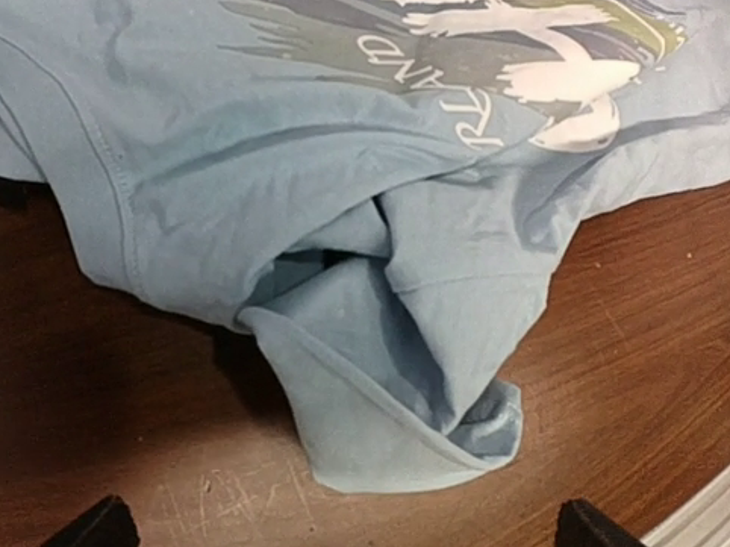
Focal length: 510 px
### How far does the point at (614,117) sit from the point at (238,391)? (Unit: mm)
About 232 millimetres

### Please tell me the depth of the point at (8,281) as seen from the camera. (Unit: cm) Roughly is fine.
About 15 centimetres

